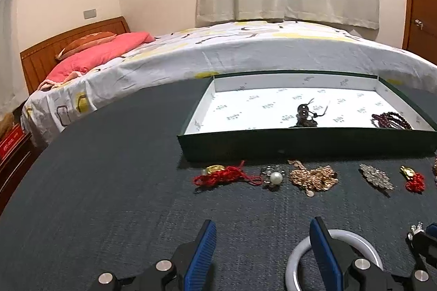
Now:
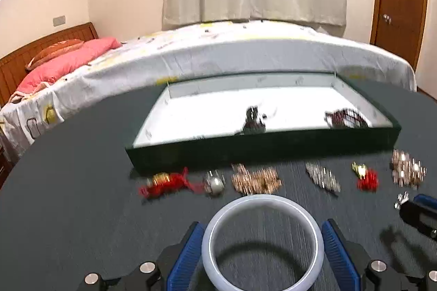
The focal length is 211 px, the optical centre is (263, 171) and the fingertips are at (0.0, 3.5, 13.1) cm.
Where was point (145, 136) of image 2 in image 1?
[194, 126]
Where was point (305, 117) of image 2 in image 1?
[354, 117]
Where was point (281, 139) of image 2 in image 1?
[336, 136]
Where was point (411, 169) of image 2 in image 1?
out of view
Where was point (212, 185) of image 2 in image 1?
[272, 177]
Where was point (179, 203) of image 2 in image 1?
[235, 194]
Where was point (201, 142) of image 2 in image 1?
[256, 134]
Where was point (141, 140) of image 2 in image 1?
[190, 130]
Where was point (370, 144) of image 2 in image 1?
[415, 148]
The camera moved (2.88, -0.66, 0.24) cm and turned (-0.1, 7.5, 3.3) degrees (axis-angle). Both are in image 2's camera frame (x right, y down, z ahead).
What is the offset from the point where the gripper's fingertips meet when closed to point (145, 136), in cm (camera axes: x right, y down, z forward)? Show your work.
Match in image 1: (194, 126)
Lens distortion: too large to triangulate
Depth: about 23.9 cm
Right of the camera: about -15.2 cm
Down from the camera: about -4.6 cm
Offset = (right, down, depth) - fingertips = (-15.2, -4.6, 23.9) - (0.0, 3.5, 13.1) = (-15.2, -8.1, 10.8) cm
If I closed now, would that point be between the fingertips? no
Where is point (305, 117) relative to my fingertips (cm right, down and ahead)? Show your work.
Match in image 1: (354, 117)
Lens distortion: too large to triangulate
Depth: about 29.5 cm
Right of the camera: about 6.1 cm
Down from the camera: about -7.9 cm
Offset = (right, down, depth) - fingertips = (6.1, -7.9, 29.5) - (0.0, 3.5, 13.1) = (6.1, -11.4, 16.4) cm
If I closed now, would that point be between the fingertips? no
